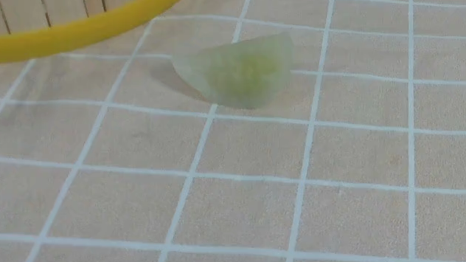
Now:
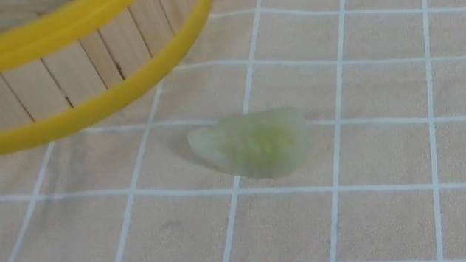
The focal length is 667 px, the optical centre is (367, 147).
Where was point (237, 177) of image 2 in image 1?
[214, 105]
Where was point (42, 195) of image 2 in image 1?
[13, 99]
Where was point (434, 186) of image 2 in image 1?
[410, 130]
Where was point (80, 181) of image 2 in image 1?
[54, 92]
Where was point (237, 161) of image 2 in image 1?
[217, 85]
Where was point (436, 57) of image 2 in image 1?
[419, 35]
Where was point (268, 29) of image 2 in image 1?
[260, 0]
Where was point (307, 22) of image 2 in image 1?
out of view
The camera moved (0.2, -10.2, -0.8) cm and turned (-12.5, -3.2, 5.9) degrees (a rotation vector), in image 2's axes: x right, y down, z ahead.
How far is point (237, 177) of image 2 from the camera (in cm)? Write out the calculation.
Match in image 1: (214, 105)
Lens distortion: small
Corrected for the turn = (214, 105) rotated by (12.5, 3.2, -5.9) degrees = (237, -29)
Disparity in y = -29 - 177 = -206 px
Pixels from centre = -29 - 147 = -176 px
Depth = (focal length · move down - pixels from centre · move ahead) / disparity = (667 · (-10.2) - (-176) · (-0.8)) / (-206) = (-6803.4 - 140.8) / (-206) = -6944.2 / (-206) = 33.7 cm
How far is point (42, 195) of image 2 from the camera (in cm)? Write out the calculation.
Match in image 1: (13, 99)
Lens distortion: small
Corrected for the turn = (13, 99) rotated by (12.5, 3.2, -5.9) degrees = (38, -12)
Disparity in y = -12 - 195 = -207 px
Pixels from centre = -12 - 147 = -159 px
Depth = (focal length · move down - pixels from centre · move ahead) / disparity = (667 · (-10.2) - (-159) · (-0.8)) / (-207) = (-6803.4 - 127.2) / (-207) = -6930.6 / (-207) = 33.5 cm
